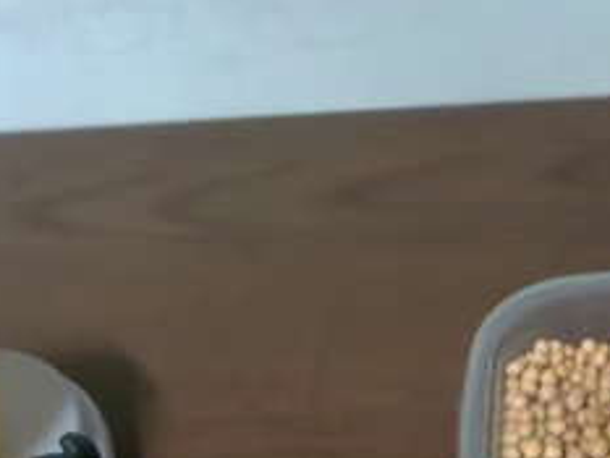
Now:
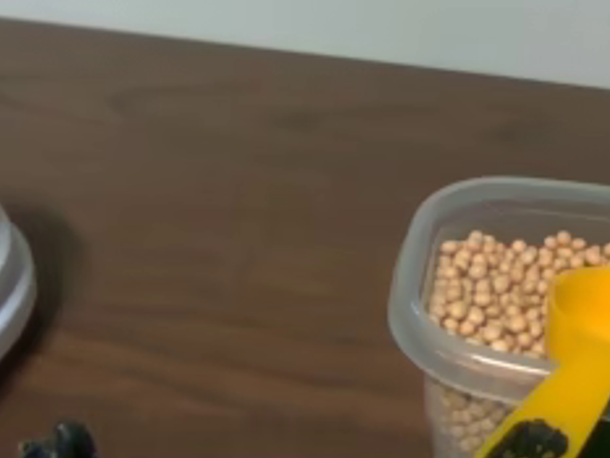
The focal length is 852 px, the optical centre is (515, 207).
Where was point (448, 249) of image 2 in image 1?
[514, 371]
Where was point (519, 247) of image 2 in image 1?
[589, 347]
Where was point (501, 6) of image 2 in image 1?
[535, 31]
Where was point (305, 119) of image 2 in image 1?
[354, 193]
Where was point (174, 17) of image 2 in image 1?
[209, 101]
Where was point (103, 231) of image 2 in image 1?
[172, 367]
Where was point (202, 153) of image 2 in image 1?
[257, 255]
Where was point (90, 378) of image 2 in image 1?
out of view
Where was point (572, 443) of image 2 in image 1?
out of view
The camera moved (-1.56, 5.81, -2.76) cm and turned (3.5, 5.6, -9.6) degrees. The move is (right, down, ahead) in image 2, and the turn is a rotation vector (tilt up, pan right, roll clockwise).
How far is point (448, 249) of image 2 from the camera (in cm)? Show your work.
In image 1: (514, 371)
Lens distortion: small
Corrected for the turn = (514, 371) rotated by (-3.5, -5.6, 9.6) degrees = (398, 417)
Disparity in y = 417 − 249 = 168 px
Pixels from centre = 417 − 207 = 210 px
Depth = (focal length × move down − pixels from centre × move ahead) / disparity = (852 × 5.81 − 210 × (-2.76)) / 168 = (4950.12 − (-579.6)) / 168 = 5529.72 / 168 = 32.9 cm
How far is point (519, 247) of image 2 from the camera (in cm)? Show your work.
In image 1: (589, 347)
Lens distortion: small
Corrected for the turn = (589, 347) rotated by (-3.5, -5.6, 9.6) degrees = (477, 404)
Disparity in y = 404 − 247 = 157 px
Pixels from centre = 404 − 207 = 197 px
Depth = (focal length × move down − pixels from centre × move ahead) / disparity = (852 × 5.81 − 197 × (-2.76)) / 157 = (4950.12 − (-543.72)) / 157 = 5493.84 / 157 = 35.0 cm
